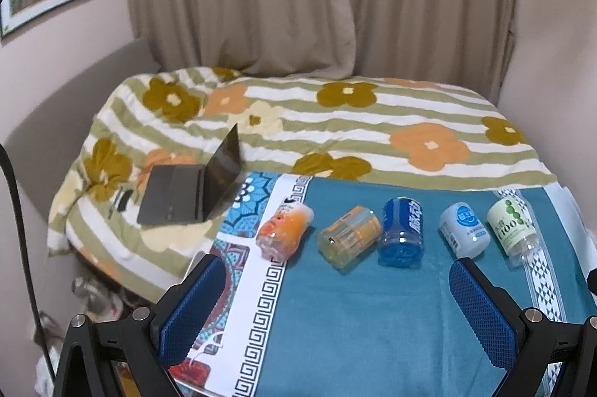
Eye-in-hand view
The true width of the yellow-orange cup at (348, 236) is 6.0 centimeters.
In the real world, the longest dimension of the yellow-orange cup at (348, 236) is about 9.6 centimeters.
Between the green-white cup at (512, 229) and the orange cup at (284, 231), the distance is 35.1 centimeters.
In this image, the depth of the orange cup at (284, 231) is roughly 35.5 centimeters.
From where the picture was taken, the blue cup at (402, 230) is about 34.7 centimeters away.
Of the open laptop at (193, 187) and the blue-clothed table at (350, 331), the one nearer the lens is the blue-clothed table.
